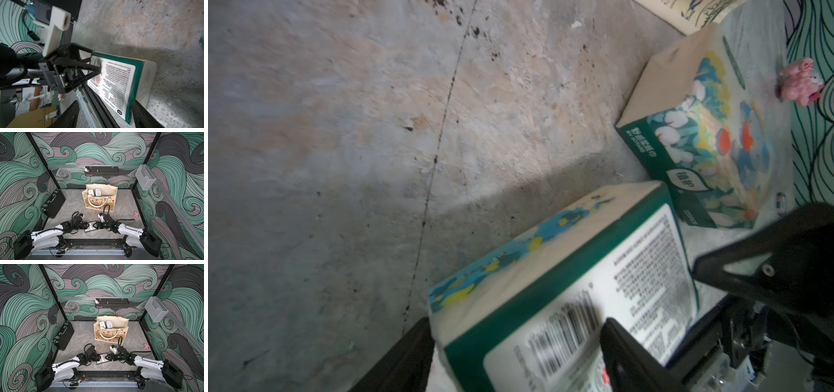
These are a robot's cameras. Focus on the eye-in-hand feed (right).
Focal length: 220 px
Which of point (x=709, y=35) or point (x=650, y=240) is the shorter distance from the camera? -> point (x=650, y=240)
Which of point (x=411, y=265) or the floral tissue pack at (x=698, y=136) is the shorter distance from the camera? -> point (x=411, y=265)
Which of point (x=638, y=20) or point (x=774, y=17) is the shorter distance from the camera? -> point (x=638, y=20)
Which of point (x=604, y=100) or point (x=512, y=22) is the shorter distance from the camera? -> point (x=512, y=22)
